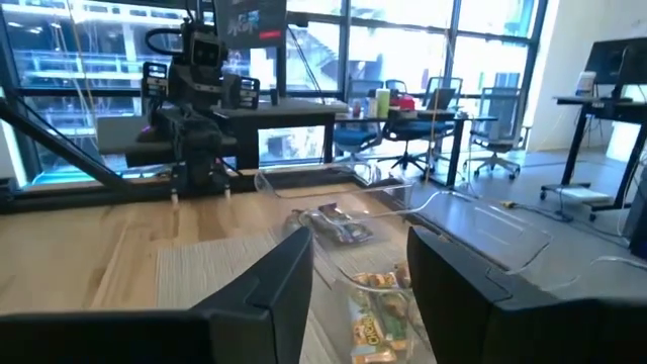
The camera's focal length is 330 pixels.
How far do you reckon the surface at (608, 208) is from the surface at (328, 34)? Roughly is fine.
3.0 m.
Can you measure the surface at (587, 249) to the surface at (63, 102)? Roughly is fine.
4.4 m.
What's the distance between the surface at (550, 210) and the surface at (424, 141)? Roughly is fine.
1.4 m.
The surface at (328, 34) is how far from the camera? Roughly is fine.
3.3 m.
Work out how far the surface at (63, 102) is from the camera's viewpoint. Roughly is fine.
2.9 m.
